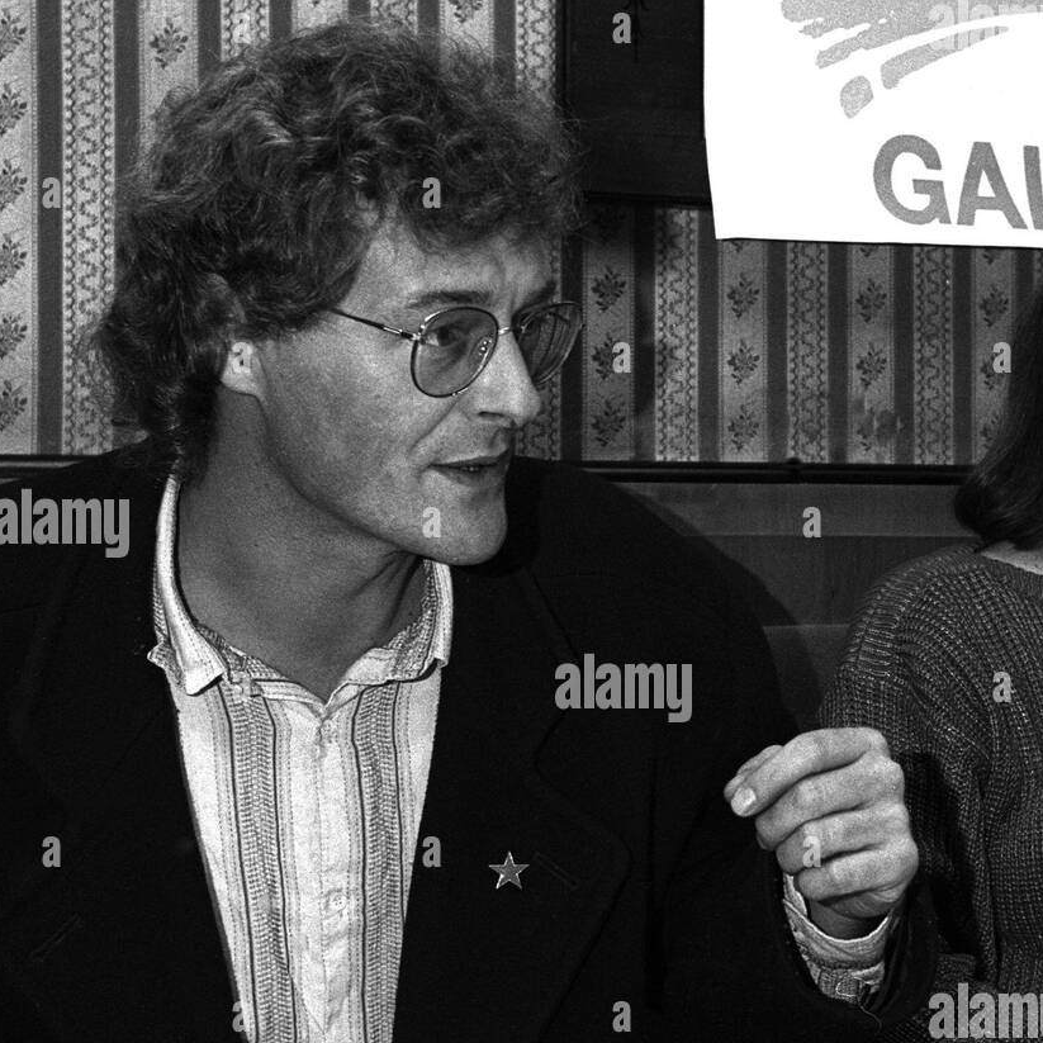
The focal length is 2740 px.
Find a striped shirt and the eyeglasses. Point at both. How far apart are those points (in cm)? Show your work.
Striped shirt: pixel (333, 891), depth ≈ 161.7 cm
Eyeglasses: pixel (479, 340), depth ≈ 163.7 cm
Gap in the image plane ≈ 33.9 cm
Depth gap = 163.7 − 161.7 = 2.0 cm
Total distance = √(gap in the image plane² + depth gap²) = √(33.9² + 2.0²) = 34.0 cm
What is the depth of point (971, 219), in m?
2.27
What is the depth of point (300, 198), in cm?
164.2
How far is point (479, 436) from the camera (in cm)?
164.7
